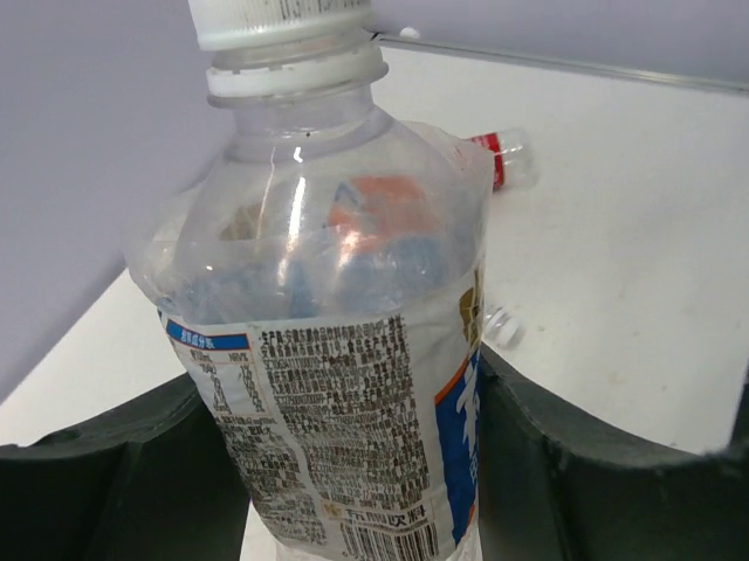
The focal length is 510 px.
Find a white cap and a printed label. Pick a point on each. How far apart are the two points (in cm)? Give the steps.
White cap: pixel (238, 29), depth: about 7.5 cm
Printed label: pixel (338, 394), depth: about 8.1 cm
Offset in the image plane: about 5.7 cm
Depth offset = 8.1 - 7.5 = 0.6 cm
Straight-line distance = sqrt(offset in the image plane^2 + depth offset^2) = sqrt(5.7^2 + 0.6^2) = 5.7 cm
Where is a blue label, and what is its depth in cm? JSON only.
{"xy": [455, 402], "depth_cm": 9.2}
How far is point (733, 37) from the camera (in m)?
0.641
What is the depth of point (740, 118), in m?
0.605
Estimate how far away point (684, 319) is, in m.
0.482
